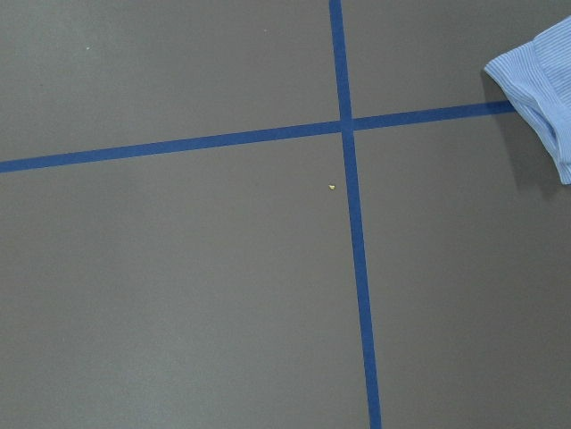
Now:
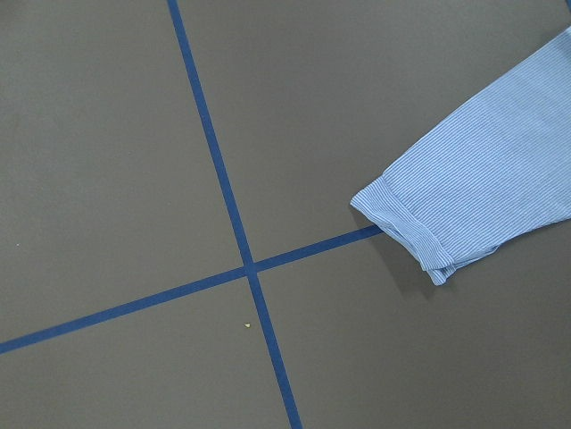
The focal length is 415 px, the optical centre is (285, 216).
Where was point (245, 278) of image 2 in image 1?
[339, 134]
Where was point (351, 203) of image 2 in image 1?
[486, 68]
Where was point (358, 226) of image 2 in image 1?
[485, 99]
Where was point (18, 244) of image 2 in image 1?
[89, 47]
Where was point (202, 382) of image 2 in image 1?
[271, 236]
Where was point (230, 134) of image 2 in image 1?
out of view
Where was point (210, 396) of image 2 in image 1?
[277, 252]
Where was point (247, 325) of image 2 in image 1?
[331, 187]
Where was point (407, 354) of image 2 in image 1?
[504, 253]
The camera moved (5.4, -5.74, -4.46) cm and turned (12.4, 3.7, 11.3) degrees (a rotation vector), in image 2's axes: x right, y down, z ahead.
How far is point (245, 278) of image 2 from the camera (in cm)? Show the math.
Match in image 1: (339, 134)
Lens distortion: small
With the camera's turn undone = (339, 134) rotated by (-12.4, -3.7, -11.3) degrees = (303, 218)
Parallax in y = 218 - 278 = -60 px
Pixels from centre = 218 - 216 = 2 px
Depth = (focal length * move down - pixels from centre * move ahead) / parallax = (415 * (-5.74) - 2 * (-4.46)) / (-60) = (-2382.1 - (-8.92)) / (-60) = -2373.18 / (-60) = 39.6 cm
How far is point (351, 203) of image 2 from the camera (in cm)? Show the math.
Match in image 1: (486, 68)
Lens distortion: small
With the camera's turn undone = (486, 68) rotated by (-12.4, -3.7, -11.3) degrees = (422, 135)
Parallax in x = 422 - 351 = 71 px
Pixels from centre = 422 - 285 = 137 px
Depth = (focal length * move right - pixels from centre * move ahead) / parallax = (415 * 5.4 - 137 * (-4.46)) / 71 = (2241 - (-611.02)) / 71 = 2852.02 / 71 = 40.2 cm
